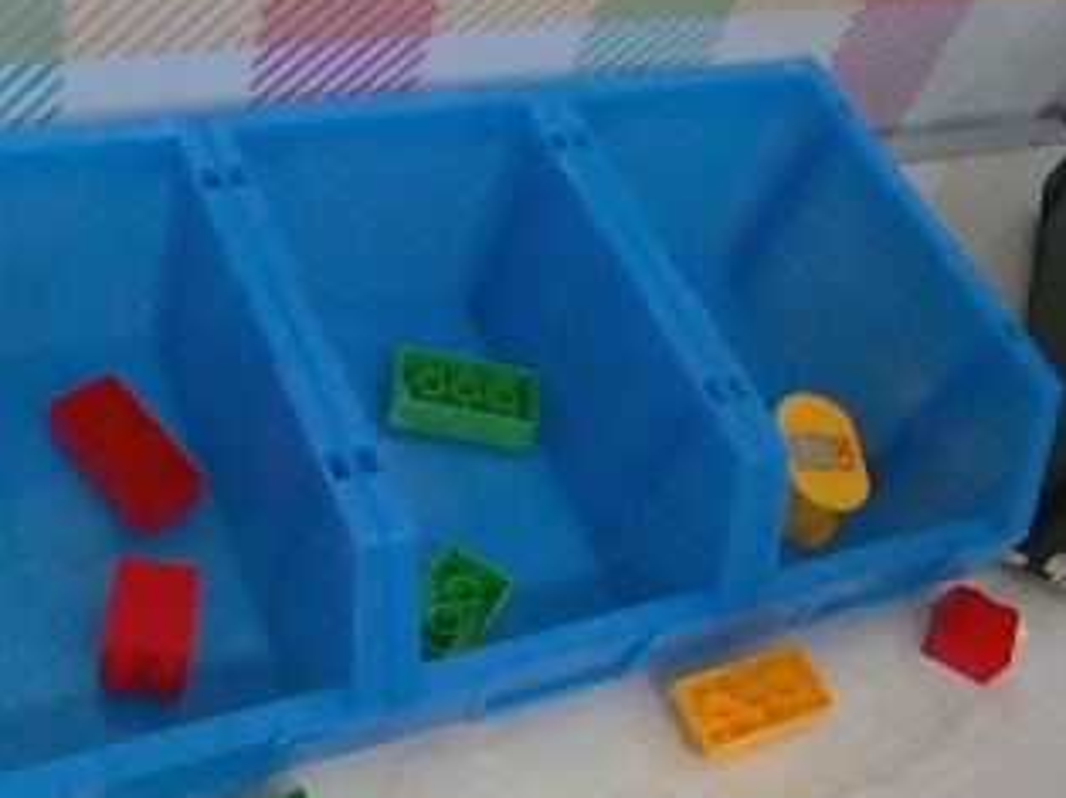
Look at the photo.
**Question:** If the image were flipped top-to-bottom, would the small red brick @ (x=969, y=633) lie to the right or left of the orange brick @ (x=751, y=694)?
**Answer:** right

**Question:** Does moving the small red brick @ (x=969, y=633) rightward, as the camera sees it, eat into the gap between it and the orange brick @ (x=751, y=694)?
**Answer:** no

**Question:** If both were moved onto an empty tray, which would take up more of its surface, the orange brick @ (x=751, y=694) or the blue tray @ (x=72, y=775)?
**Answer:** the blue tray

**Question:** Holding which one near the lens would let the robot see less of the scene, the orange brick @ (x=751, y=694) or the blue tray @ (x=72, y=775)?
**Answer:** the blue tray

